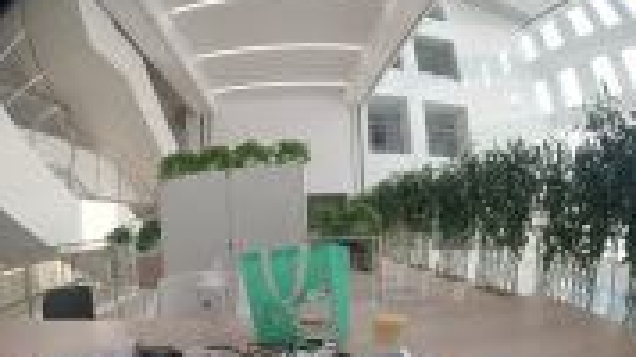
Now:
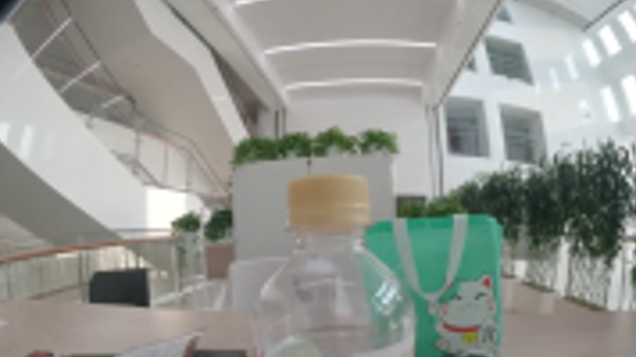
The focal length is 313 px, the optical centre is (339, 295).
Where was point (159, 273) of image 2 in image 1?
[94, 284]
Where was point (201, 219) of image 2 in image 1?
[132, 231]
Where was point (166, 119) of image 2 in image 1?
[99, 130]
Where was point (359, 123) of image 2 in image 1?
[281, 125]
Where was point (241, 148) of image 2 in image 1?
[167, 161]
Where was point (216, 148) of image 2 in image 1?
[144, 156]
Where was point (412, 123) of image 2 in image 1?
[335, 122]
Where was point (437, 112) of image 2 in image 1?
[360, 111]
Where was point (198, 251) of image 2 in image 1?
[130, 262]
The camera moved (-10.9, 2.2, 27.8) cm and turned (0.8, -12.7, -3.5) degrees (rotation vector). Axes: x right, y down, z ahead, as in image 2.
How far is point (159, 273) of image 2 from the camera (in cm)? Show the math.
Same point in image 1: (94, 284)
Lens distortion: too large to triangulate
Depth ≈ 446.9 cm
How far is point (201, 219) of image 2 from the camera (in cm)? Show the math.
Same point in image 1: (132, 231)
Lens distortion: too large to triangulate
Depth ≈ 312.9 cm
